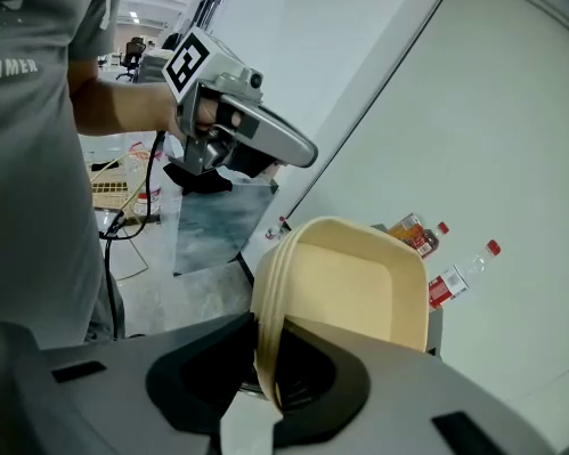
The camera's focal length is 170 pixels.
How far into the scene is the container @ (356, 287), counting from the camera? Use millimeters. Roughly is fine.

162

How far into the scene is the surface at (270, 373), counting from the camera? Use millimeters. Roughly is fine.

89

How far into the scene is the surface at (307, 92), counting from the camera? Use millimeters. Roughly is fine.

787

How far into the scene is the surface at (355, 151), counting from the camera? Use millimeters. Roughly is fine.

896

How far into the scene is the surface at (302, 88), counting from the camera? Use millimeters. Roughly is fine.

799

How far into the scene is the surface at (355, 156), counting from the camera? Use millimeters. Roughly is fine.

902

